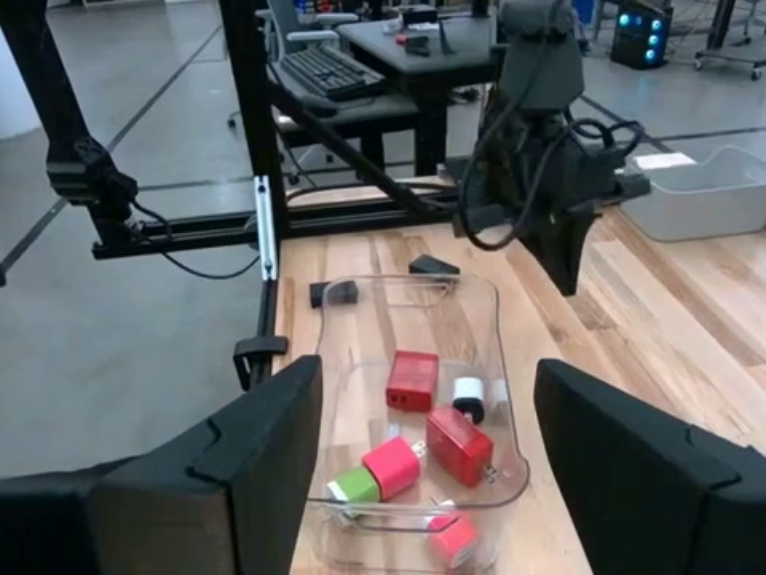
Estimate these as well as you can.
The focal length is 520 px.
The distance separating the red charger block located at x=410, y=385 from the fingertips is 40.3 cm.
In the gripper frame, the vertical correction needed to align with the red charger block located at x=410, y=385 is 20.8 cm down.
